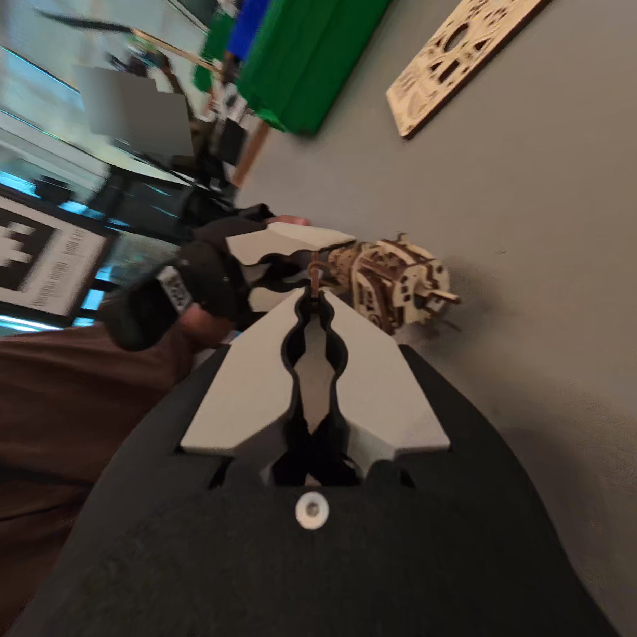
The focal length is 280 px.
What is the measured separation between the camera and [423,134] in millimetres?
217

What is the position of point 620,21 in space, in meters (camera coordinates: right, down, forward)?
(0.143, -0.141, 0.132)

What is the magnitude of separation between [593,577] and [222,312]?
0.26 metres

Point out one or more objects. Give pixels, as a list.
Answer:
- thin brown strand (313, 273)

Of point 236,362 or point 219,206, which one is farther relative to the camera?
point 219,206

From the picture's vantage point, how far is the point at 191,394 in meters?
0.08

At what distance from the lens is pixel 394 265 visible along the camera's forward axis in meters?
0.14

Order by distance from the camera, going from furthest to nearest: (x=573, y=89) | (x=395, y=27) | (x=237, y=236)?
(x=395, y=27) > (x=237, y=236) > (x=573, y=89)

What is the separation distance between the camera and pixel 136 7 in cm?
343.9

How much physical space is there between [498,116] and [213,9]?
4.00 metres

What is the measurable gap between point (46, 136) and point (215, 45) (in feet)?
12.97

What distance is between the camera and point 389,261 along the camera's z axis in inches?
5.55

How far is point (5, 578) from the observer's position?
191 millimetres

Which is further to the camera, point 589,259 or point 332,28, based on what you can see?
point 332,28

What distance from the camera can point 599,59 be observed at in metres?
0.13

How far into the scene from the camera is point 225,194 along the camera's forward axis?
6.951 feet

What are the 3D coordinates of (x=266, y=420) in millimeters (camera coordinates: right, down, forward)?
(-13, 26, 69)

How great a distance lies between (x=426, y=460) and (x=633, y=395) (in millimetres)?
89
